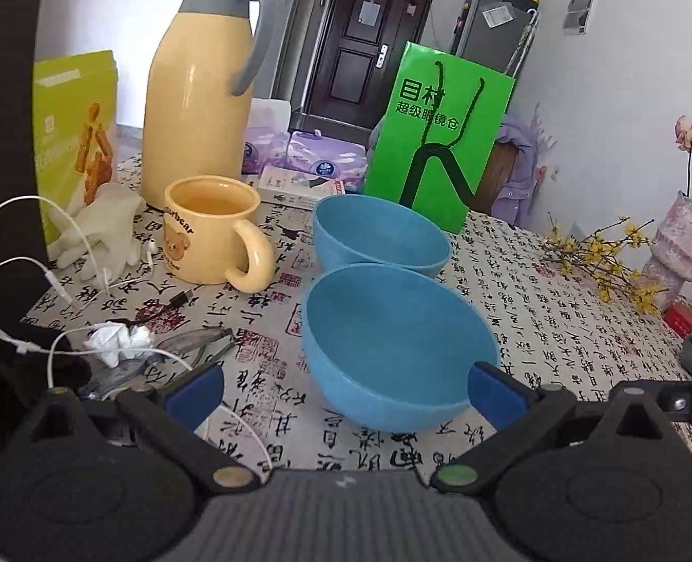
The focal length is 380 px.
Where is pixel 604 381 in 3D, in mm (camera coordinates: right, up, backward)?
(314, -124, -379)

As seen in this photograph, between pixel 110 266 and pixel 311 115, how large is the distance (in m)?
4.632

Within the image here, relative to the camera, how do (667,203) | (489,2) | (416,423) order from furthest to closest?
(489,2)
(667,203)
(416,423)

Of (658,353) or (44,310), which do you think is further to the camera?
(658,353)

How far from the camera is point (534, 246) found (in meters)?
0.669

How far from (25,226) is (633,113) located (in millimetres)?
1871

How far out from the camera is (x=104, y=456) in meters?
0.058

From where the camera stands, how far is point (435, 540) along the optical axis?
4.6 cm

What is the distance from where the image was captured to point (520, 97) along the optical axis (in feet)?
8.046

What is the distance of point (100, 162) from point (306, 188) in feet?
0.958

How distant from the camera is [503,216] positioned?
1179mm

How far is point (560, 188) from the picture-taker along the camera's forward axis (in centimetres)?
174.3

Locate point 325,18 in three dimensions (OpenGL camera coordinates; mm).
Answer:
(-254, 3167, -3860)

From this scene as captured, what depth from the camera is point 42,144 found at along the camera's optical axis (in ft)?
0.838

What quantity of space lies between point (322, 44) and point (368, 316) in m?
4.728

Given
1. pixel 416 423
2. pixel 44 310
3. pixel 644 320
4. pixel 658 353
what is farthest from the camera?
pixel 644 320

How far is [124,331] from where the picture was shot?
0.783 ft

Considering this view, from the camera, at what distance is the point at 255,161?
57.8 centimetres

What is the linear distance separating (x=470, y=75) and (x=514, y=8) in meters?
2.745

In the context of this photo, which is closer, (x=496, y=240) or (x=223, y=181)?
(x=223, y=181)

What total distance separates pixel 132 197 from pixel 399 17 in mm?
4638

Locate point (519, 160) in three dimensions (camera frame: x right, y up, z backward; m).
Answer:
(0.562, 0.387, -1.108)

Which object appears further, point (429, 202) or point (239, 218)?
point (429, 202)
